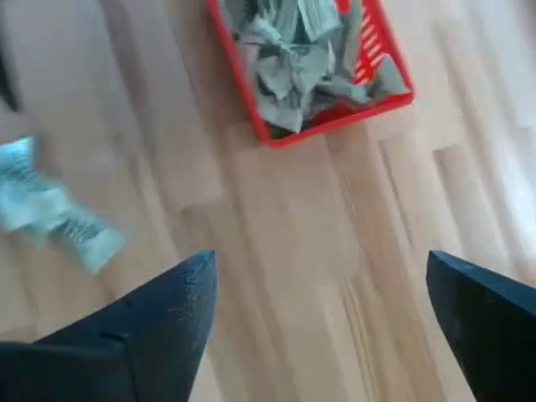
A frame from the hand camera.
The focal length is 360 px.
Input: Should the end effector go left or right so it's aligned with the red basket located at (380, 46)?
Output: Right.
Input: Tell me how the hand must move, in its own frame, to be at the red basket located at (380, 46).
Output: Right: 49 mm, up: 69 mm and forward: 172 mm.
